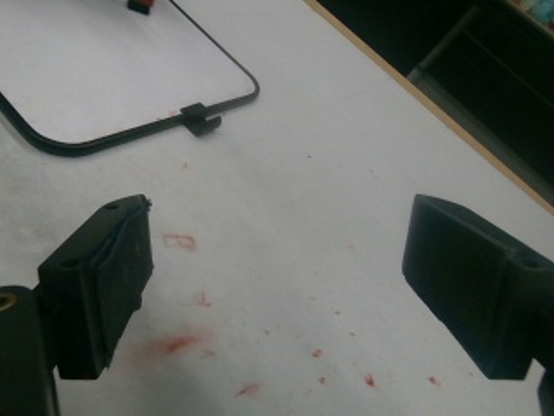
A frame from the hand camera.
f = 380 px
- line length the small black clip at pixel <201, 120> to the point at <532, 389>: 24.7 cm
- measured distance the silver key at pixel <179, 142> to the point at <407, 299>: not in this picture
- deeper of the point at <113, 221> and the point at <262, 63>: the point at <262, 63>
